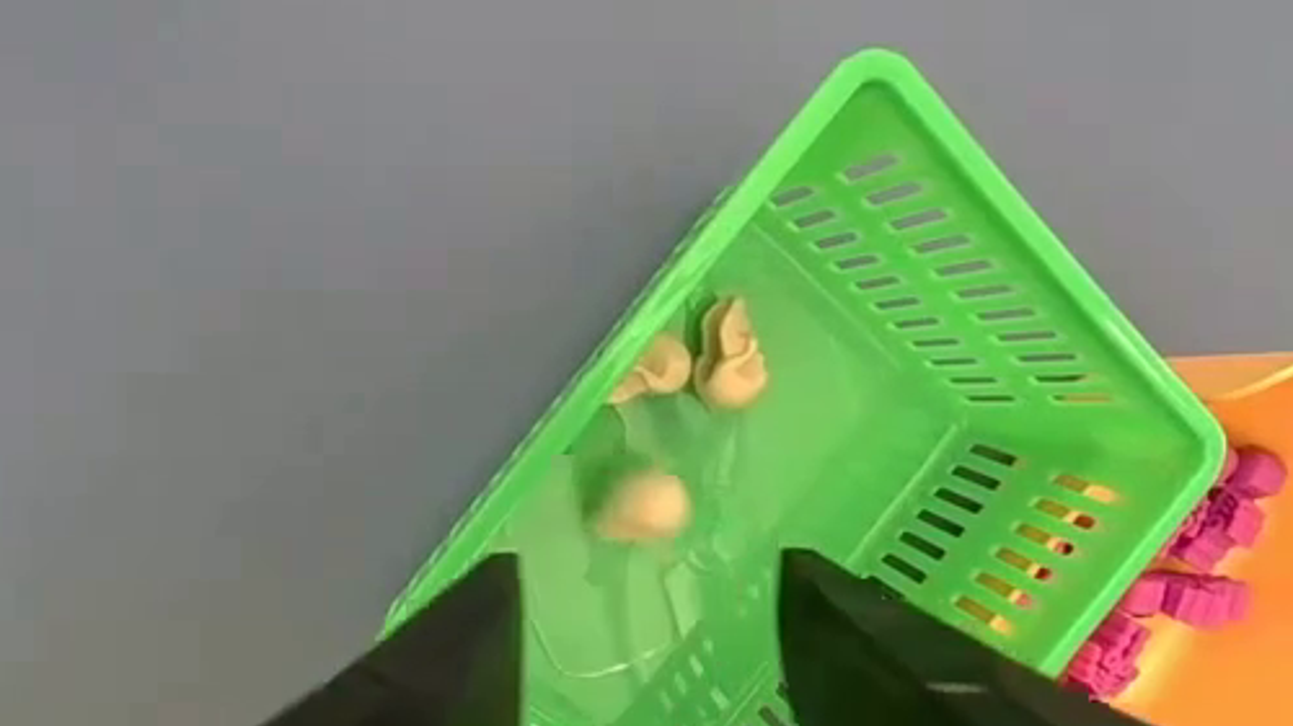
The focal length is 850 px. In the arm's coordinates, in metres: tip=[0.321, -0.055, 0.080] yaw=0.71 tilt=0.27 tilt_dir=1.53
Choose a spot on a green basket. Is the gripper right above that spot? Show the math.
Green basket: pixel (976, 440)
Going straight down, the gripper lands at: (545, 488)
Offset right in the image ≈ 0.106 m
Offset up in the image ≈ 0.009 m
Image right, in the arm's axes = (cos(yaw), sin(yaw)) = (cos(0.71), sin(0.71)) = (0.758, 0.652)
Image up, in the arm's axes = (-sin(yaw), cos(yaw)) = (-0.652, 0.758)
Move = offset right × image right + offset up × image up = 0.106 × (0.758, 0.652) + 0.009 × (-0.652, 0.758) = (0.074, 0.076) m
Goal = tip + move = (0.321, -0.055) + (0.074, 0.076) = (0.395, 0.021) m
Distance to move = √(0.074² + 0.076²) = 0.106 m
Lined up (within 0.02 m)? 0.106 ≥ 0.02, so no
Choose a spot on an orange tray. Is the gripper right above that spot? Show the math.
Orange tray: pixel (1271, 688)
Going straight down, the gripper lands at: (545, 488)
Offset right in the image ≈ 0.190 m
Offset up in the image ≈ -0.057 m
Image right, in the arm's axes = (cos(yaw), sin(yaw)) = (cos(0.71), sin(0.71)) = (0.758, 0.652)
Image up, in the arm's axes = (-sin(yaw), cos(yaw)) = (-0.652, 0.758)
Move = offset right × image right + offset up × image up = 0.190 × (0.758, 0.652) + (-0.057) × (-0.652, 0.758) = (0.181, 0.081) m
Goal = tip + move = (0.321, -0.055) + (0.181, 0.081) = (0.502, 0.026) m
Distance to move = √(0.181² + 0.081²) = 0.198 m
Lined up (within 0.02 m)? 0.198 ≥ 0.02, so no
